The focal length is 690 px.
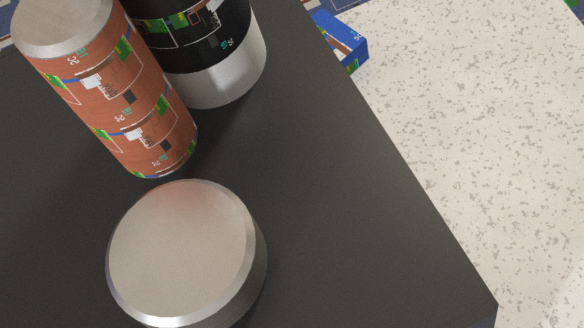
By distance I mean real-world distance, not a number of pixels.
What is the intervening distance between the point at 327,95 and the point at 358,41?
2.063 feet

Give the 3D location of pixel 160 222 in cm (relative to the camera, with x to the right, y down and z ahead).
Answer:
(-7.2, 3.2, 37.6)

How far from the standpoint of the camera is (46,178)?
449 millimetres

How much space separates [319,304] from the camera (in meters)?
0.37

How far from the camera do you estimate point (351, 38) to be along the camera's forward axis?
104.7 centimetres

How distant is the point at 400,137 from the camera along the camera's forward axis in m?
1.01

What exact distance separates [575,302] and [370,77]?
1.439 feet

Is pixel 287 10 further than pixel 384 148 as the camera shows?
Yes

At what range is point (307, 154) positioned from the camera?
0.42 metres

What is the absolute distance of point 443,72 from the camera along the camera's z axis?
1.04 meters

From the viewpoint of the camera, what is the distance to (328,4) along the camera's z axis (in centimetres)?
216.4

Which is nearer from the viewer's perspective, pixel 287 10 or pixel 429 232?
pixel 429 232

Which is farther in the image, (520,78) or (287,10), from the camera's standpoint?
(520,78)

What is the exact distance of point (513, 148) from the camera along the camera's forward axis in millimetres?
963

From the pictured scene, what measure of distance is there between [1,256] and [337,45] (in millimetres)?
707

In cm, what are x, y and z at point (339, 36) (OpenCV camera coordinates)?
(7.3, -19.5, 105.3)

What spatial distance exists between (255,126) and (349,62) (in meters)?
0.64
